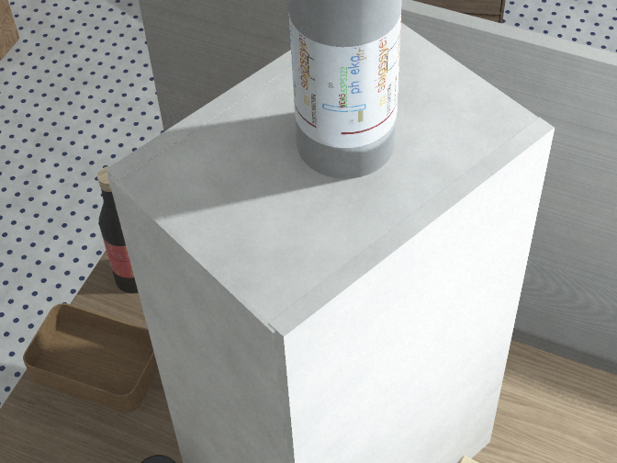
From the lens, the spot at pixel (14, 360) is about 8.5 feet away.
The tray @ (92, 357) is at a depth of 5.2 feet.
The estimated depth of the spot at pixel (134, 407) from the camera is 5.0 feet.
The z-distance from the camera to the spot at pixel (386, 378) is 3.6 feet.
